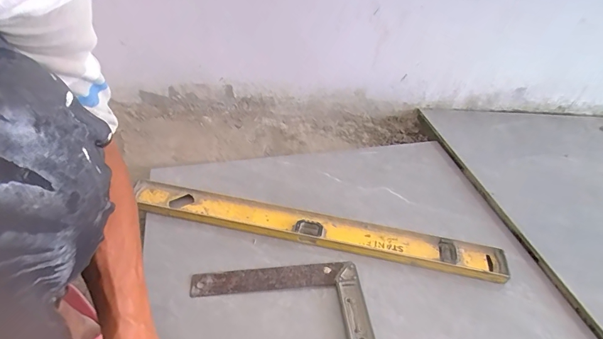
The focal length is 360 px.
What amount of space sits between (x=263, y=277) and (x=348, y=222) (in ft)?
0.550

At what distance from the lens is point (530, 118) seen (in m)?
0.925

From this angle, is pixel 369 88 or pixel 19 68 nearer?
pixel 19 68

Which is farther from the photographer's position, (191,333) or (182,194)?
(182,194)

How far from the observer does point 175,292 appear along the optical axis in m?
0.504

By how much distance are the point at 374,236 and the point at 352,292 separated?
11.0cm

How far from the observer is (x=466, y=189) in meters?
0.722

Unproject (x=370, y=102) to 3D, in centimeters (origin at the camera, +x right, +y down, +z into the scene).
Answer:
(16.6, -16.3, 87.5)

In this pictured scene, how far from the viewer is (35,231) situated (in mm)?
176

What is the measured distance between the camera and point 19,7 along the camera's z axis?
6.76 inches

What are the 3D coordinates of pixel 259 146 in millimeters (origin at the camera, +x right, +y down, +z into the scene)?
(-89, -49, 774)

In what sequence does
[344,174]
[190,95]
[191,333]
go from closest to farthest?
[191,333], [344,174], [190,95]

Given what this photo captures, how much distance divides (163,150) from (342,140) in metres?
0.392

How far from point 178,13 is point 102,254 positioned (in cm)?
54.4

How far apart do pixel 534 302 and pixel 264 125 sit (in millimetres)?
599

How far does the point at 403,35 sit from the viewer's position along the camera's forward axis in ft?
2.365

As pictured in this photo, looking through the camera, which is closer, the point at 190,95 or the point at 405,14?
the point at 405,14

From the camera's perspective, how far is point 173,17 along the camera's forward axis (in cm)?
72.9

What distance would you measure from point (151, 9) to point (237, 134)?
0.300 meters

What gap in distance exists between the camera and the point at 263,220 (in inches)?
23.44

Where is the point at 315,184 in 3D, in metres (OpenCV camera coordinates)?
(0.027, 0.028, 0.696)

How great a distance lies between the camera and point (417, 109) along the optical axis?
896mm

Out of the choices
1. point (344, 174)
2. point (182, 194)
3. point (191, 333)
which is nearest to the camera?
point (191, 333)
